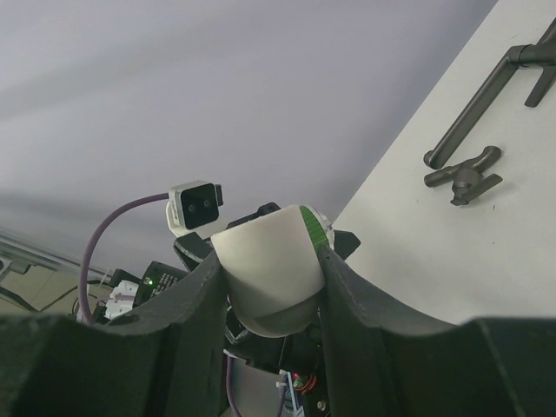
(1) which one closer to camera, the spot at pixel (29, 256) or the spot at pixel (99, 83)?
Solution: the spot at pixel (99, 83)
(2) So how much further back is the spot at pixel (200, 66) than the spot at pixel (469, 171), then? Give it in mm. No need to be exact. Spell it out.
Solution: one hundred ninety-eight millimetres
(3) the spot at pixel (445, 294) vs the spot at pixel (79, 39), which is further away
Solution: the spot at pixel (79, 39)
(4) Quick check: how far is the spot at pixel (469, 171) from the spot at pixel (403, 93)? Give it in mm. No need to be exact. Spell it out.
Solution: three hundred twenty-nine millimetres
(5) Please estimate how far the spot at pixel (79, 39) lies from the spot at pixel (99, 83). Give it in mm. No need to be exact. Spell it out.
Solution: seventy-five millimetres
